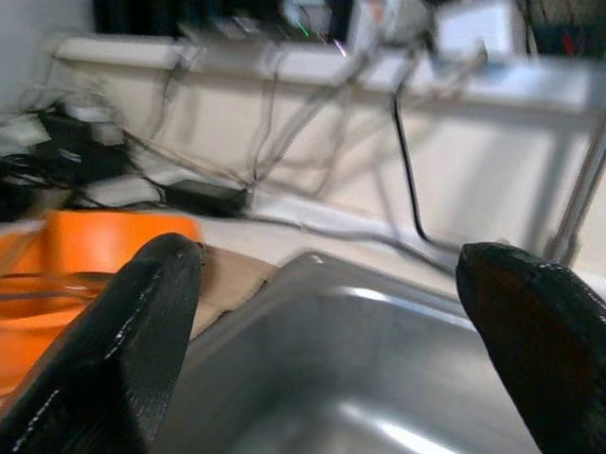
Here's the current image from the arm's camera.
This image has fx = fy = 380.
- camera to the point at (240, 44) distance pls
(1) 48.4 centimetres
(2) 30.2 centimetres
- (1)
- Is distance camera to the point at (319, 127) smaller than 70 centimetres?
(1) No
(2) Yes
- (2)
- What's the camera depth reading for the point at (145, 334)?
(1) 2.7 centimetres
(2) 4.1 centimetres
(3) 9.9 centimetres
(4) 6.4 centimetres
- (4)
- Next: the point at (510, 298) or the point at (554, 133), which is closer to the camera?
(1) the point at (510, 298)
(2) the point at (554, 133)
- (1)
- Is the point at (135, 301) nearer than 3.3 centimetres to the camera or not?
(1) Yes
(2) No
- (2)
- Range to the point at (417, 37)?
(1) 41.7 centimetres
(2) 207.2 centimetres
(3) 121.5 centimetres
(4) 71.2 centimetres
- (1)
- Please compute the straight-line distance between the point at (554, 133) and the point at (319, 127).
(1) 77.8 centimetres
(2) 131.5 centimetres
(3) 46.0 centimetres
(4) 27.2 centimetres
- (4)
